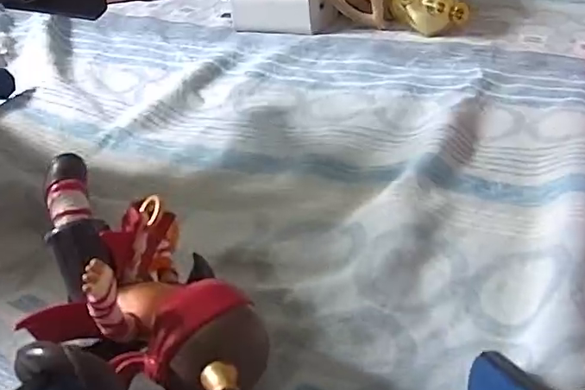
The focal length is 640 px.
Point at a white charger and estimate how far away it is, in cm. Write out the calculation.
Pixel: (278, 4)
Edges: (229, 1), (333, 6)
Size in pixels = √((333 − 229)² + (6 − 1)²) = 104 px
True size ≈ 6.3 cm
Depth = focal length × true size ÷ size in pixels = 640 × 6.3 ÷ 104 = 38.8 cm
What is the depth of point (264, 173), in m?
0.242
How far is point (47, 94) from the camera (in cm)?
33.4
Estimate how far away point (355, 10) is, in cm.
37.2
